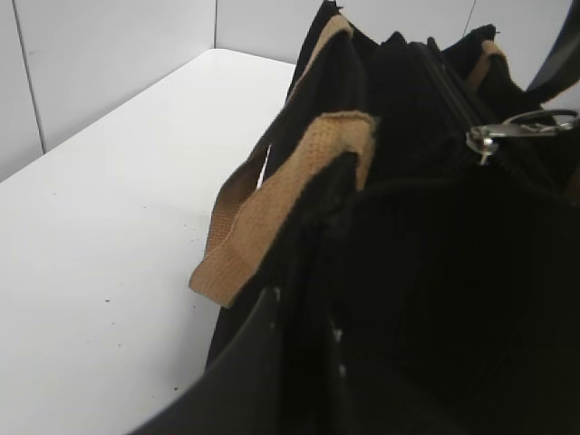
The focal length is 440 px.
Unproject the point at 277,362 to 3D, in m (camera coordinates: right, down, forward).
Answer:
(-0.003, 0.029, 0.082)

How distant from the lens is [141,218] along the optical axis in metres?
0.368

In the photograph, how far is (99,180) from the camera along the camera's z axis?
398mm

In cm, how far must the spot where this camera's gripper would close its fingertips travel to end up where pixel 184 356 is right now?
18.0

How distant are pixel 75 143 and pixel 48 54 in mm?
83

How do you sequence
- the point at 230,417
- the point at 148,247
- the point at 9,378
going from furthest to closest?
the point at 148,247, the point at 9,378, the point at 230,417

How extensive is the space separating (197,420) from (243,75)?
25.54 inches

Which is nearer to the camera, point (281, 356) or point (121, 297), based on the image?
point (281, 356)

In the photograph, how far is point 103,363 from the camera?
0.261m

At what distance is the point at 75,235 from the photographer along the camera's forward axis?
33.8 centimetres

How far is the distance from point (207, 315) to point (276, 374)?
9.24 inches

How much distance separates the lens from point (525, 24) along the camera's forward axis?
715 millimetres

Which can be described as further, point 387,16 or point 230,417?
point 387,16

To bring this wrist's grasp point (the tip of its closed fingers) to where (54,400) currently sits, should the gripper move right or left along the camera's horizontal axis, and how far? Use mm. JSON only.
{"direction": "left", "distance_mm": 129}

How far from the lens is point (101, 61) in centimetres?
48.7

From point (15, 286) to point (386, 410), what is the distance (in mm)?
297

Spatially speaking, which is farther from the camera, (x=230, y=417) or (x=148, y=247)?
(x=148, y=247)

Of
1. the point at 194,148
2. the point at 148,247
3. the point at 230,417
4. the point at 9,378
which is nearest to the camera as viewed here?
the point at 230,417

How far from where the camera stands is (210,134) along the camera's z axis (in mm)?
504

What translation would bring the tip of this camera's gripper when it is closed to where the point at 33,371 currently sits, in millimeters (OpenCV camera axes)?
(-146, 60, 129)

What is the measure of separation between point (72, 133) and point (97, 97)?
0.180 feet

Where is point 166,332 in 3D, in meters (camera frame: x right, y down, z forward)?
(-0.081, 0.082, 0.286)

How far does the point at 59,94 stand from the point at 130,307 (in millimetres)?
256

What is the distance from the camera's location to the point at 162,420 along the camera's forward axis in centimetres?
6.4

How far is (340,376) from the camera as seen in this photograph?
7.6cm

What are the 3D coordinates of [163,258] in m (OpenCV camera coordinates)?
(-0.097, 0.041, 0.336)

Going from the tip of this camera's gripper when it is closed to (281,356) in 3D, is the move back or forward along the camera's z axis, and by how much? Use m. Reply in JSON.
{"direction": "back", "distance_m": 0.035}
